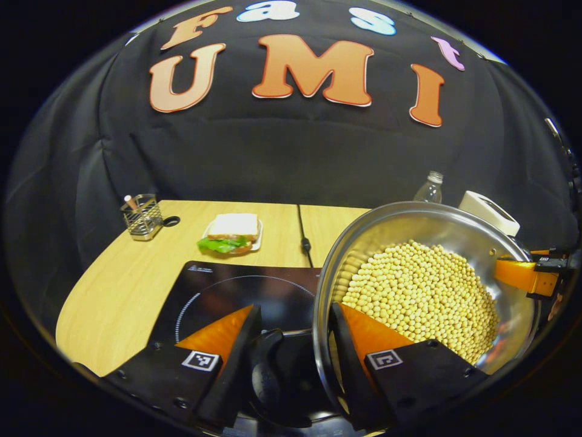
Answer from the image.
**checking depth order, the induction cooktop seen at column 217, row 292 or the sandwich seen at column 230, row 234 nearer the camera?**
the induction cooktop

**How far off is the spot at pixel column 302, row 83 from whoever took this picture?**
roughly 40.8 centimeters

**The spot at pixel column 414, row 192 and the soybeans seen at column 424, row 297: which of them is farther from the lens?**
the spot at pixel column 414, row 192

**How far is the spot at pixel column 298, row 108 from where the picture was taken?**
roughly 46.3 centimeters

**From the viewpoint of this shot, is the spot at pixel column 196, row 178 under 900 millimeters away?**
yes

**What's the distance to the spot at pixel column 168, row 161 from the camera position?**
roughly 56.4 centimeters

